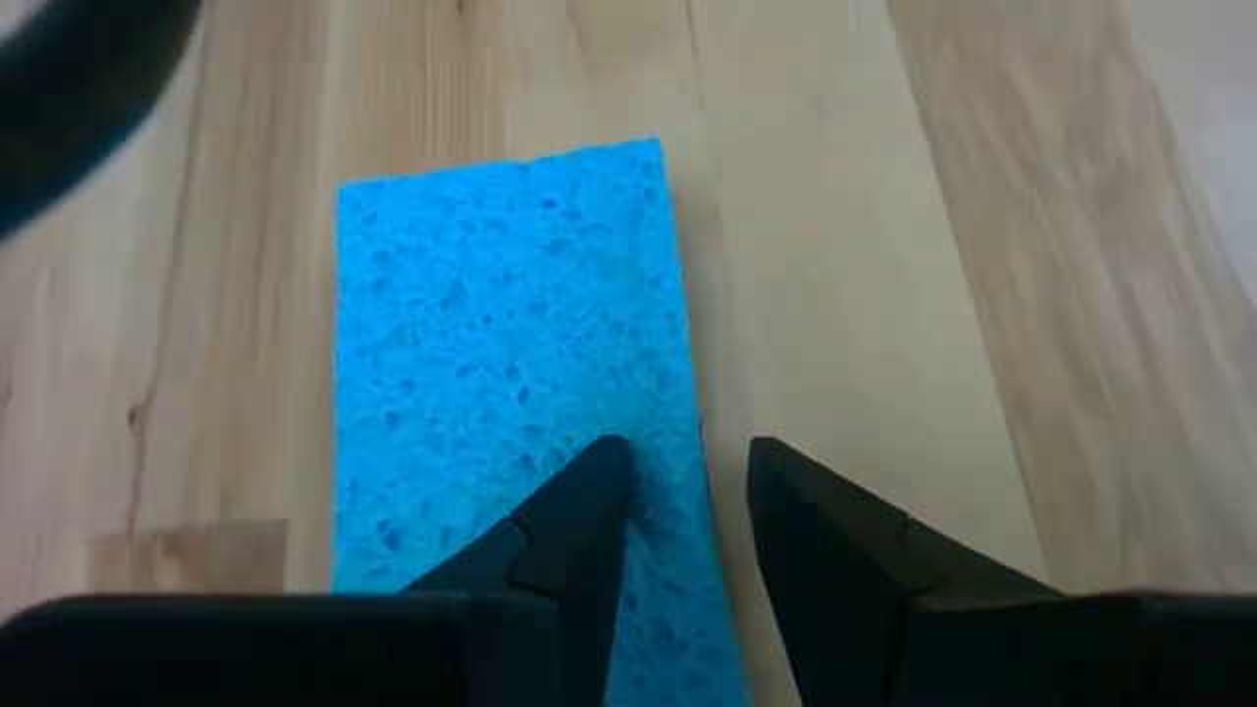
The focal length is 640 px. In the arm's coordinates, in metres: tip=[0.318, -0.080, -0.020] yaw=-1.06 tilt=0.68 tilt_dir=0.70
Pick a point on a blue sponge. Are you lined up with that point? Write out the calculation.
Blue sponge: at (513, 332)
Where the gripper would land if lowered straight down: (691, 469)
Error right in the picture ≈ -0.025 m
Error up in the picture ≈ 0.019 m
Picture right, in the arm's axes = (cos(yaw), sin(yaw)) = (cos(-1.06), sin(-1.06)) = (0.489, -0.872)
Picture up, in the arm's axes = (-sin(yaw), cos(yaw)) = (0.872, 0.489)
Move = error right × picture right + error up × picture up = -0.025 × (0.489, -0.872) + 0.019 × (0.872, 0.489) = (0.004, 0.031) m
New position = tip + move = (0.318, -0.080) + (0.004, 0.031) = (0.322, -0.049) m
Length of the move = √(0.004² + 0.031²) = 0.031 m
Lined up (within 0.02 m)? 0.031 ≥ 0.02, so no
